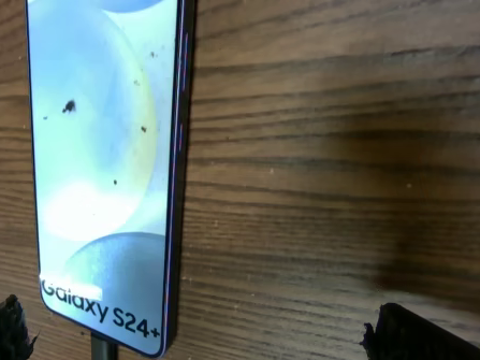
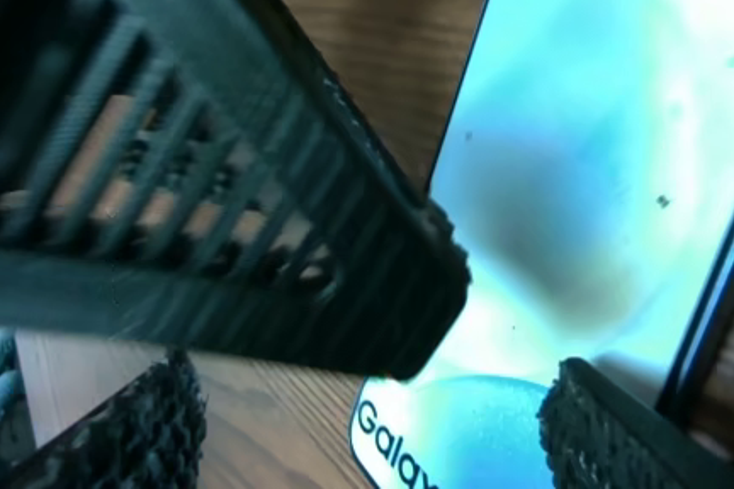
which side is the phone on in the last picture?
right
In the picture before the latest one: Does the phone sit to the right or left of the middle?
left
